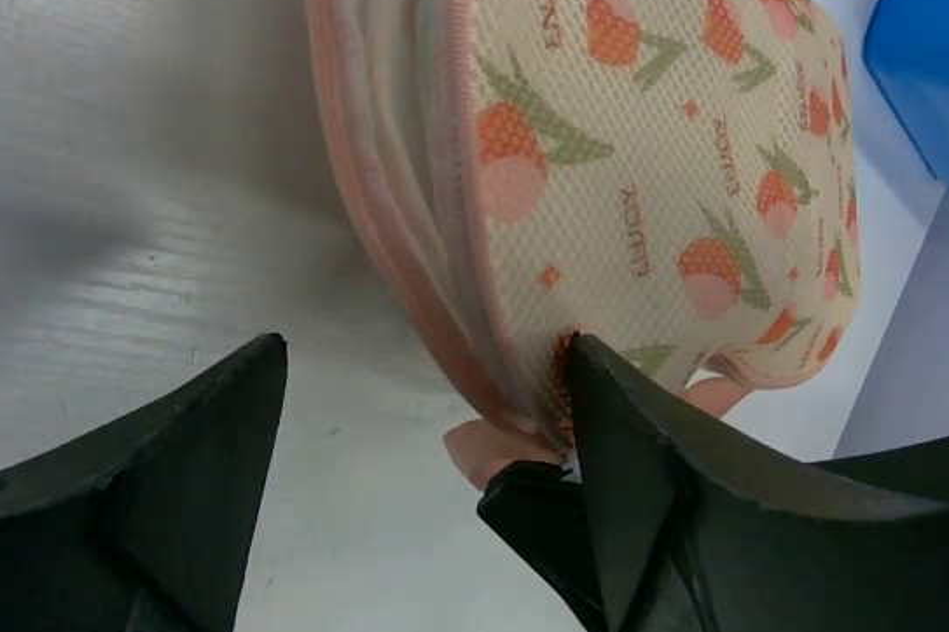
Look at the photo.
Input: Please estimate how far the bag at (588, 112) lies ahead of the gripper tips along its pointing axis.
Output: 4.0 centimeters in the pointing direction.
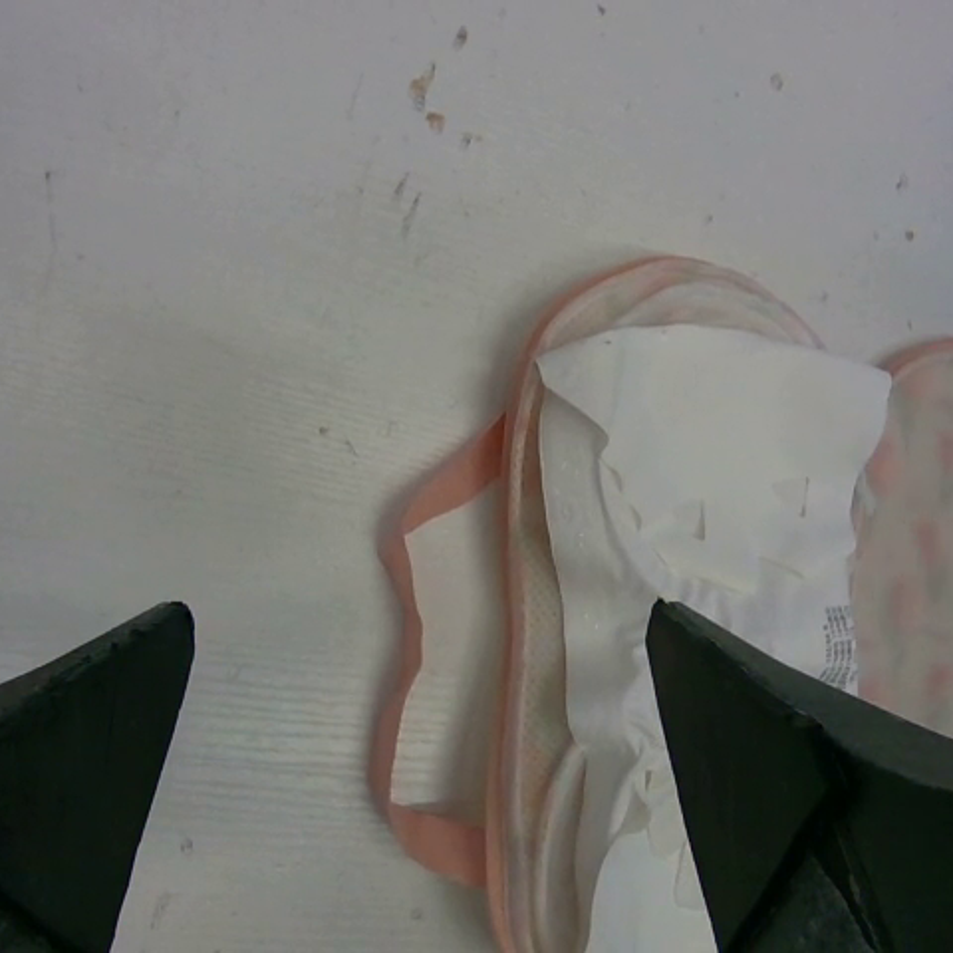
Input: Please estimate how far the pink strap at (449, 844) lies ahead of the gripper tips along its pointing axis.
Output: 1.3 centimeters in the pointing direction.
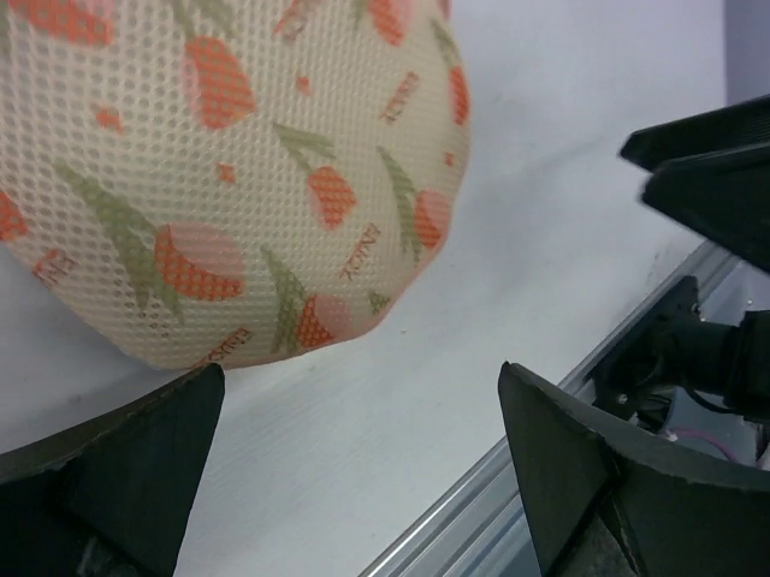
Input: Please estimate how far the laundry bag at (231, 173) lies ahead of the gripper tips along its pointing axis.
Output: 3.3 centimeters in the pointing direction.
